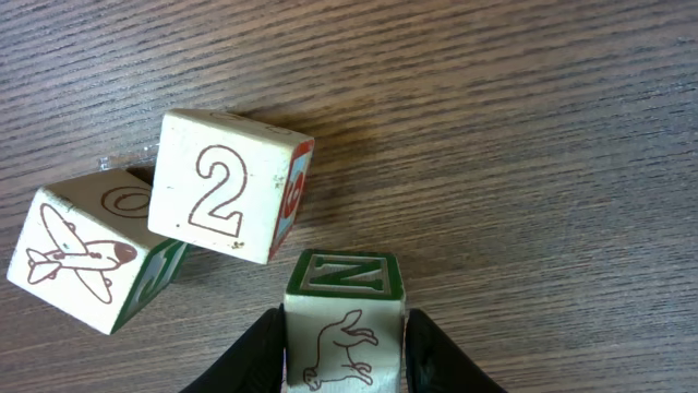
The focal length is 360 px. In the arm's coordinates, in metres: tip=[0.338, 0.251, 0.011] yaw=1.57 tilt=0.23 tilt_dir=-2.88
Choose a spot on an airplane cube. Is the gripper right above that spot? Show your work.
Airplane cube: pixel (93, 262)
Spot straight below the gripper: (344, 325)
Offset right in the picture: about -0.061 m
Offset up in the picture: about 0.020 m
Picture right, in the arm's axes = (cos(yaw), sin(yaw)) = (cos(1.57), sin(1.57)) = (0.001, 1.000)
Picture up, in the arm's axes = (-sin(yaw), cos(yaw)) = (-1.000, 0.001)
Move = offset right * picture right + offset up * picture up = -0.061 * (0.001, 1.000) + 0.020 * (-1.000, 0.001) = (-0.020, -0.061) m
Goal = tip + move = (0.338, 0.251) + (-0.020, -0.061) = (0.318, 0.190) m
Distance to move = sqrt((-0.020)^2 + (-0.061)^2) = 0.064 m
Lined up (within 0.02 m)? 0.064 >= 0.02, so no
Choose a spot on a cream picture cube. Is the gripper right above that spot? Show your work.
Cream picture cube: pixel (233, 159)
Spot straight below the gripper: (344, 325)
Offset right in the picture: about -0.024 m
Offset up in the picture: about 0.045 m
Picture right, in the arm's axes = (cos(yaw), sin(yaw)) = (cos(1.57), sin(1.57)) = (0.001, 1.000)
Picture up, in the arm's axes = (-sin(yaw), cos(yaw)) = (-1.000, 0.001)
Move = offset right * picture right + offset up * picture up = -0.024 * (0.001, 1.000) + 0.045 * (-1.000, 0.001) = (-0.045, -0.024) m
Goal = tip + move = (0.338, 0.251) + (-0.045, -0.024) = (0.293, 0.227) m
Distance to move = sqrt((-0.045)^2 + (-0.024)^2) = 0.051 m
Lined up (within 0.02 m)? 0.051 >= 0.02, so no
